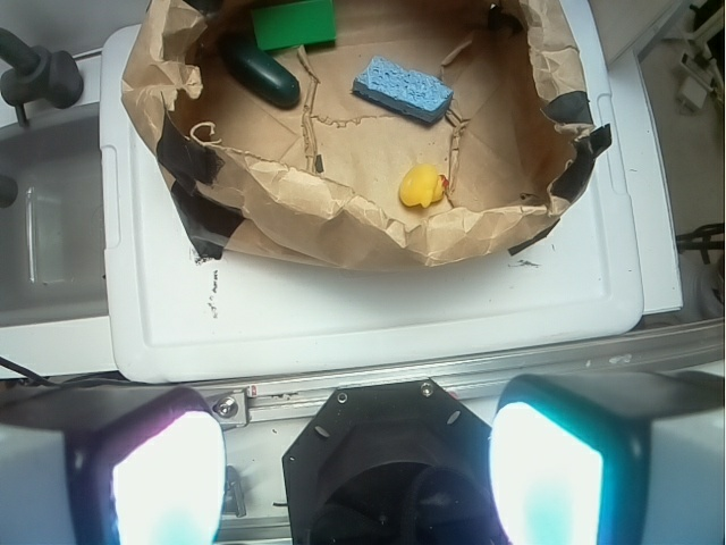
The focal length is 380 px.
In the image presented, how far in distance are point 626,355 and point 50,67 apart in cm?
52.2

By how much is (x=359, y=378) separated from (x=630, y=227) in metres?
0.242

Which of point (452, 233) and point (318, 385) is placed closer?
point (452, 233)

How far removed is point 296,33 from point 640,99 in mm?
285

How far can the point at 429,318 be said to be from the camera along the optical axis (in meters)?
0.280

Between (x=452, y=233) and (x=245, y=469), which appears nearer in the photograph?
(x=452, y=233)

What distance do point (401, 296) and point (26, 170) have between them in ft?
1.143

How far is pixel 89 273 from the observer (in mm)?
300

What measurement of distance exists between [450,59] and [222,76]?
179 mm

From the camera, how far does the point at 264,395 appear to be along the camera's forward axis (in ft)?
0.921

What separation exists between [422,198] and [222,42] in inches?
7.50

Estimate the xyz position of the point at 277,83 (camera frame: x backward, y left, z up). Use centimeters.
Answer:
(-27.1, 5.0, 14.3)

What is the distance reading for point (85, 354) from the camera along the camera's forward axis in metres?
0.292

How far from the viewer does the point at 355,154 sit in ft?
0.938

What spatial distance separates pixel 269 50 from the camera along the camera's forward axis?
0.920ft

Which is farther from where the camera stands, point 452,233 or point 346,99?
point 346,99

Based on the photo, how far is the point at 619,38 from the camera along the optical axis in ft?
0.880

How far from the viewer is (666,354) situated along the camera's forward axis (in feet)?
0.903

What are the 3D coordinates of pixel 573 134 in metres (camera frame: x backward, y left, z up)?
(-0.185, -0.118, 0.074)

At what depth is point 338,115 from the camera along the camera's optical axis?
28.8 centimetres

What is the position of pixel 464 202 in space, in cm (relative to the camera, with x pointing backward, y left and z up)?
(-28.1, -9.0, 5.7)
